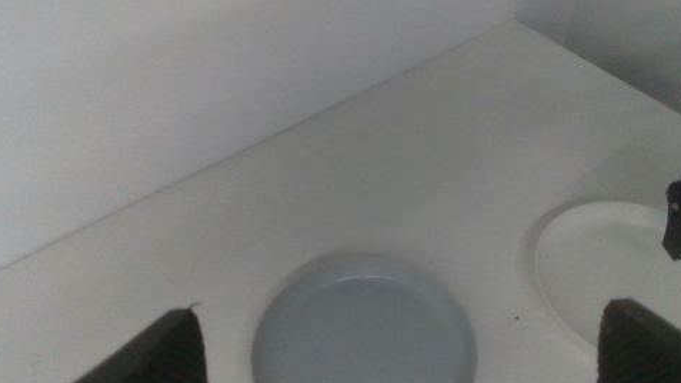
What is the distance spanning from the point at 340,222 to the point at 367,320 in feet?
0.40

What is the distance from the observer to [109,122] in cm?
61.3

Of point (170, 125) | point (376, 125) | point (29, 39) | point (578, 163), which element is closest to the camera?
point (29, 39)

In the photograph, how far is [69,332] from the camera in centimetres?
59.2

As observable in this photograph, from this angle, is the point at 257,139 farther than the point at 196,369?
Yes

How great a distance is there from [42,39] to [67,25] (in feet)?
0.07

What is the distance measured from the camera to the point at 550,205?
0.67 metres

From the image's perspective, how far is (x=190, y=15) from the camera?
0.60 metres

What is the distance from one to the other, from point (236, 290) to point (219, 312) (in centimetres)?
2.6

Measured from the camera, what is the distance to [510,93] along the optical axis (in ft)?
2.60

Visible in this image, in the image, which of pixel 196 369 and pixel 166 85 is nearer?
pixel 196 369

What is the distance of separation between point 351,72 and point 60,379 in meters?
0.44

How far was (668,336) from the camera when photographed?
95mm

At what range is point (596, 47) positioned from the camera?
1001 millimetres

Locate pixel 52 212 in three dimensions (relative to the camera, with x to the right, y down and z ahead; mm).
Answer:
(-272, 20, 637)

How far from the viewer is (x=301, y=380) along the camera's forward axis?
1.776ft

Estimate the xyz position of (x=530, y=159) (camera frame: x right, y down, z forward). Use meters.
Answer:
(0.213, -0.036, 0.712)

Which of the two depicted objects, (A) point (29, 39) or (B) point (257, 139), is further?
(B) point (257, 139)

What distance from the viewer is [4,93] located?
21.14 inches

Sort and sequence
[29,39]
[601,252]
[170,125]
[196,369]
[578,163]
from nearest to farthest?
[196,369] < [29,39] < [601,252] < [170,125] < [578,163]

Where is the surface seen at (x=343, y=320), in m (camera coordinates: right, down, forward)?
(0.003, 0.116, 0.581)

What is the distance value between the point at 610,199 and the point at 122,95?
1.623 feet

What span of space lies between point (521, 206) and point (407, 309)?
0.585 feet
